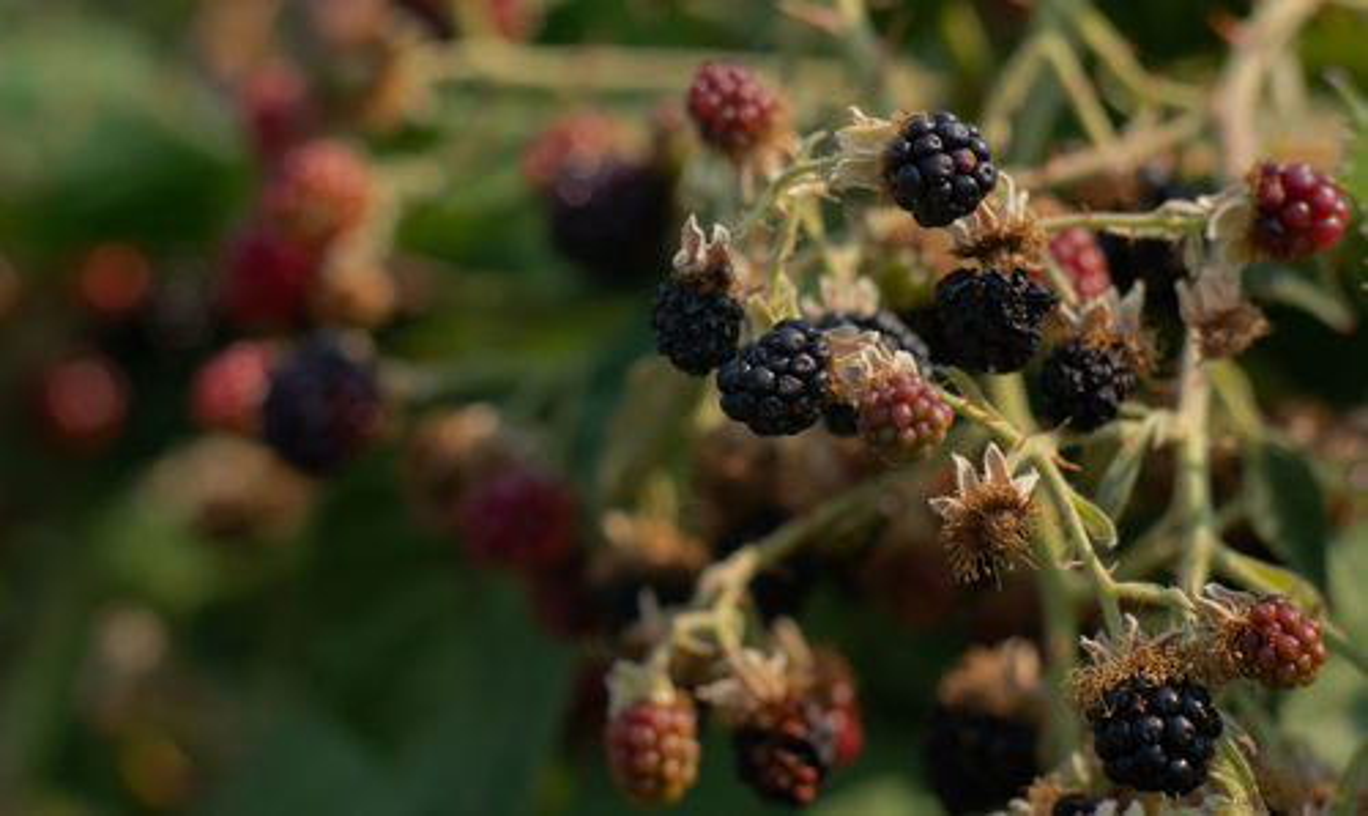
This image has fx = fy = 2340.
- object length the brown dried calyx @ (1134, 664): 0.016m
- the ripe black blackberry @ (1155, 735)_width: 0.015m
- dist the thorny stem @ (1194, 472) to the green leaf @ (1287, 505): 0.026m
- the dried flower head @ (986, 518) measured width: 0.012m
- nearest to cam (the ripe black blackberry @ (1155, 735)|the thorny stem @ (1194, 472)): the ripe black blackberry
